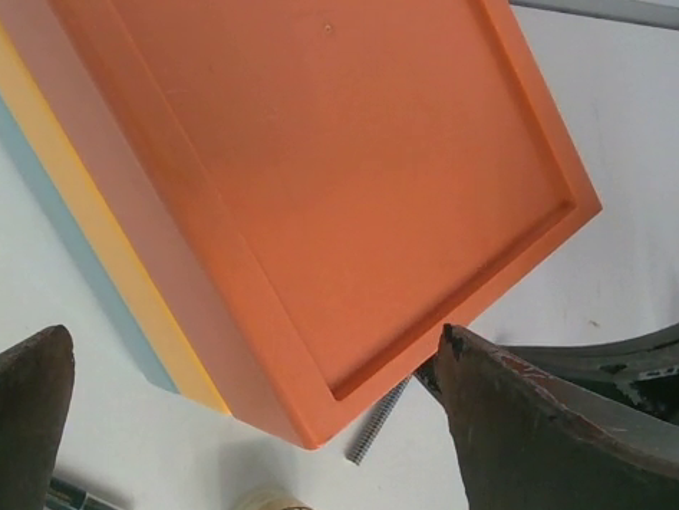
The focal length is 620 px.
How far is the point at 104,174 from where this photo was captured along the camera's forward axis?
20.9cm

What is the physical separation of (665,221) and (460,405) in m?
0.60

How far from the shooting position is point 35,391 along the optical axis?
0.12 metres

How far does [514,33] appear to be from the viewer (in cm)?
25.3

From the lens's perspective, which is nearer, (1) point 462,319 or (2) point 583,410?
(2) point 583,410

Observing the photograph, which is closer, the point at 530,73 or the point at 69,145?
the point at 69,145

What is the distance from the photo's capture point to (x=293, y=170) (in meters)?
0.20

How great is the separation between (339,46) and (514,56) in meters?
0.08

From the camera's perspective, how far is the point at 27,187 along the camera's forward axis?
1.148ft

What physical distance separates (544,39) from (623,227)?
192mm

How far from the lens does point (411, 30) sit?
231mm

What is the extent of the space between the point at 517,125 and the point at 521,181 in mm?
22

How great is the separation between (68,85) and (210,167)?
2.16 inches

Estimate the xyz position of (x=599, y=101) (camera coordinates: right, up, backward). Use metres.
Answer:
(0.243, 0.146, -0.622)

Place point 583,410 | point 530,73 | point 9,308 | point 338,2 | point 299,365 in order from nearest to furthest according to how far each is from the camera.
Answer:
1. point 583,410
2. point 299,365
3. point 338,2
4. point 530,73
5. point 9,308

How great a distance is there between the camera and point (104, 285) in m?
0.37

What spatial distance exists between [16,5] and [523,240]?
200mm

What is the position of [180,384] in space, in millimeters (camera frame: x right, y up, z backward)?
(-80, -65, -301)

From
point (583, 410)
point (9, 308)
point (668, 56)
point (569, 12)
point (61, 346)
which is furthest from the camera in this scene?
point (668, 56)

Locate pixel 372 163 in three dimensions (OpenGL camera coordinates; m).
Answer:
(0.011, 0.032, -0.217)

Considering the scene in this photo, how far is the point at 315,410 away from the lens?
192 millimetres

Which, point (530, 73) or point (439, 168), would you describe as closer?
point (439, 168)

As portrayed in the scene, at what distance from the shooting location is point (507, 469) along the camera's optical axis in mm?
111
